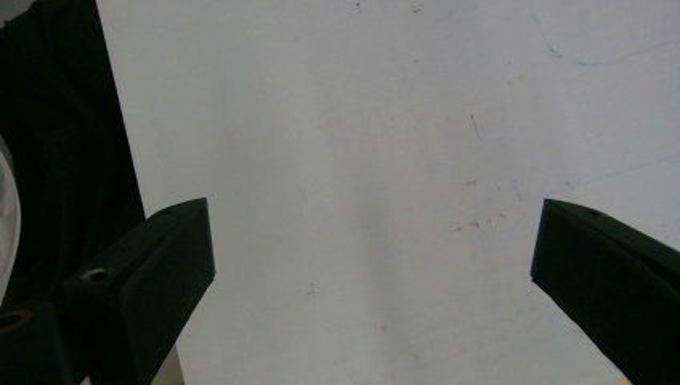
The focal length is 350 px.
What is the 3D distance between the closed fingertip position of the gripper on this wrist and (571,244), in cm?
5.6

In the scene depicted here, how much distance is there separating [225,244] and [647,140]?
0.947 ft

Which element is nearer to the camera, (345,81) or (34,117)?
(345,81)

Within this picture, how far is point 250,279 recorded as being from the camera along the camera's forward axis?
0.237m

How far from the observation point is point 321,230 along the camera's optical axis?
236 millimetres

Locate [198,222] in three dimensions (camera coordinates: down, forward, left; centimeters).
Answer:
(0.8, 8.7, 3.5)

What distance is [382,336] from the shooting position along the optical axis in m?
0.228

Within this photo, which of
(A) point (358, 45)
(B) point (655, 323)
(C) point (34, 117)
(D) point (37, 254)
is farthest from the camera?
(C) point (34, 117)

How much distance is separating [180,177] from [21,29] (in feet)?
1.052

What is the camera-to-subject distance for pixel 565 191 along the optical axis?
227 mm

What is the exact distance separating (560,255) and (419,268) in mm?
150

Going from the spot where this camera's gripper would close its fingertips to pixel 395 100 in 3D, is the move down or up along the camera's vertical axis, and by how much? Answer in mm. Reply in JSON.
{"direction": "up", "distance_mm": 70}

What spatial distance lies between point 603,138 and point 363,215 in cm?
16.7

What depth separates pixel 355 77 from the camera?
243 mm

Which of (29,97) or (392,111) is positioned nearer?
(392,111)

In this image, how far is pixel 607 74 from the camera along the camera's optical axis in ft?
0.760

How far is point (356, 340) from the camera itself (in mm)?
229

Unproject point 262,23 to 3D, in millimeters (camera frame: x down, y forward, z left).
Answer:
(-122, 251, 56)

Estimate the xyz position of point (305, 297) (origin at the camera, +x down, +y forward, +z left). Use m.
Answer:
(0.071, 0.233, 0.023)

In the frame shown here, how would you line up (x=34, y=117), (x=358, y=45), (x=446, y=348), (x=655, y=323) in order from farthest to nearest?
(x=34, y=117) > (x=358, y=45) > (x=446, y=348) > (x=655, y=323)

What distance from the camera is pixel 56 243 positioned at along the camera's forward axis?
334mm

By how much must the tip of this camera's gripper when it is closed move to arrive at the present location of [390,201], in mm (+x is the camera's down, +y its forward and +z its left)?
(0, 122, -25)

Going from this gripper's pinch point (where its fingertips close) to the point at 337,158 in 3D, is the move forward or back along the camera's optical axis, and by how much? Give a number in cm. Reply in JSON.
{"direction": "forward", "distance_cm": 12.7}

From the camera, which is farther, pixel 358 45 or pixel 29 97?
pixel 29 97

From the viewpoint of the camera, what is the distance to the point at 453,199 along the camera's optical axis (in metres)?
0.232

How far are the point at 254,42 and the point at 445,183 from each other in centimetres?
16.8

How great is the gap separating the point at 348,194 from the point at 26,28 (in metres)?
0.421
